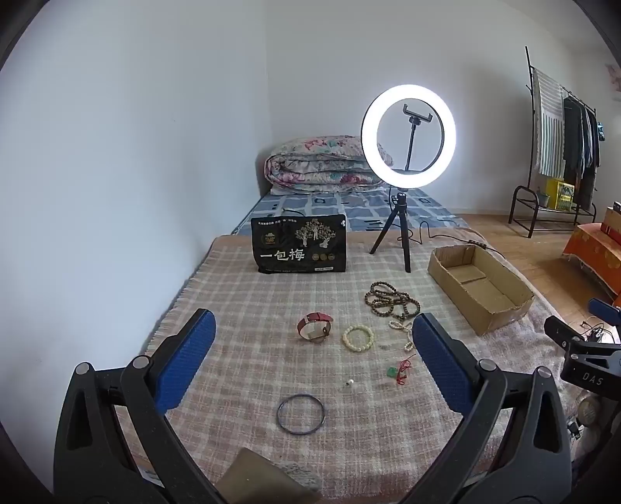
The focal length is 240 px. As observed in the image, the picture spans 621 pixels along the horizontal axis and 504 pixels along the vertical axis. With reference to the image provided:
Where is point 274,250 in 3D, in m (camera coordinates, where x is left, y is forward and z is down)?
(0.093, 0.601, 0.016)

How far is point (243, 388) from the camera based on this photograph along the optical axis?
0.319 m

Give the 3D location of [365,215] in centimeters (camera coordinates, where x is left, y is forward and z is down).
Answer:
(-23.6, 101.6, -12.4)

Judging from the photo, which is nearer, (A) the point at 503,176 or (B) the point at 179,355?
(B) the point at 179,355

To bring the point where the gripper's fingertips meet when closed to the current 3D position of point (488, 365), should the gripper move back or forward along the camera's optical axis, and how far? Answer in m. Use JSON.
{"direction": "back", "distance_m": 0.071}

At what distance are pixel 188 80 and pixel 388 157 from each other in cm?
112.3

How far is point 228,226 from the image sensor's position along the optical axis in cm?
91.9

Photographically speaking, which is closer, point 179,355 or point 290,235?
point 179,355

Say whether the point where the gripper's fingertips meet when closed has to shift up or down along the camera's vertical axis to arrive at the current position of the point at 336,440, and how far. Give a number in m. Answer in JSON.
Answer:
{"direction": "down", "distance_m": 0.228}

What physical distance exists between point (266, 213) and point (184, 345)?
1.087m

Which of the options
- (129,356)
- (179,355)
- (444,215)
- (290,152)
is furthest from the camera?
(290,152)

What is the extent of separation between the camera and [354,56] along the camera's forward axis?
136.1cm

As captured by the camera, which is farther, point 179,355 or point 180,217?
point 180,217

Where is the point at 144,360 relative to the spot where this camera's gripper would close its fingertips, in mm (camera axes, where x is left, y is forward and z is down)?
(61, -67, 8)

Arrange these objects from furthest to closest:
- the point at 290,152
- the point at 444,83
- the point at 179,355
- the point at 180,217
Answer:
the point at 444,83, the point at 290,152, the point at 180,217, the point at 179,355

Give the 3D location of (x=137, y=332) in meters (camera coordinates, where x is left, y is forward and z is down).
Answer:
(0.357, 0.373, 0.181)

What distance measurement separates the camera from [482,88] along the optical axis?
52.79 inches

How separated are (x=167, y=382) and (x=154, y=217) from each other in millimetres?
514

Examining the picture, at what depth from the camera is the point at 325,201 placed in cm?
124.0

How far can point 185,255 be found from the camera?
0.599 meters

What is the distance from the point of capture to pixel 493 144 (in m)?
1.553

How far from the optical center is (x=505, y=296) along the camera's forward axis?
42.8 centimetres

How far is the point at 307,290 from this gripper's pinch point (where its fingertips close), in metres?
0.423

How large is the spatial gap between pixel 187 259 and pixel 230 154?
1.696 ft

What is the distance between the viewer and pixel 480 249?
0.536 m

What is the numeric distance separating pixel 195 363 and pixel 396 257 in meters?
0.646

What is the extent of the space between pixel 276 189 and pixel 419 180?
0.961 metres
